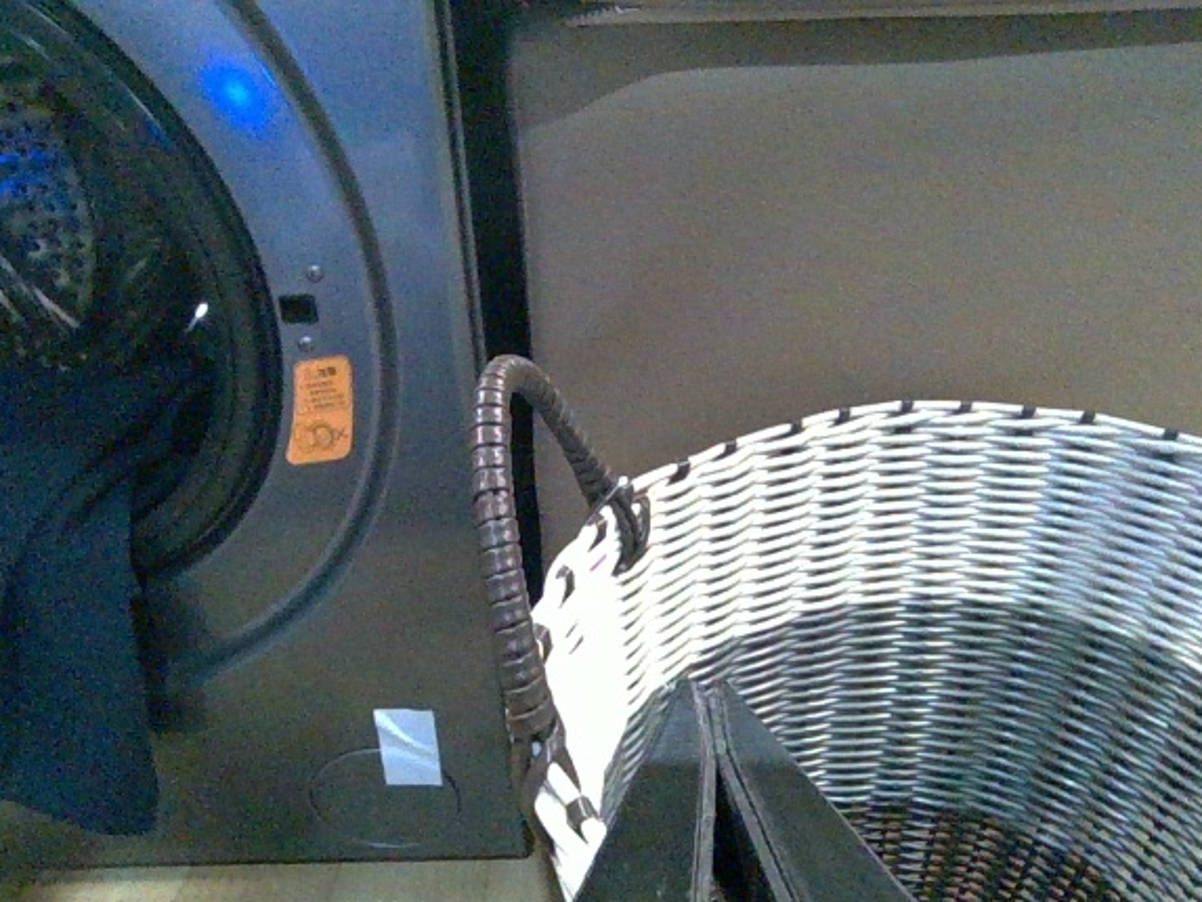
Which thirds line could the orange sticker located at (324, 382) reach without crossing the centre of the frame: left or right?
Left.
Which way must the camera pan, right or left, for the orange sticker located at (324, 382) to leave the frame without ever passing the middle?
Right.
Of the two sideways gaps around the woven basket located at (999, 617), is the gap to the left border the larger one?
Yes.
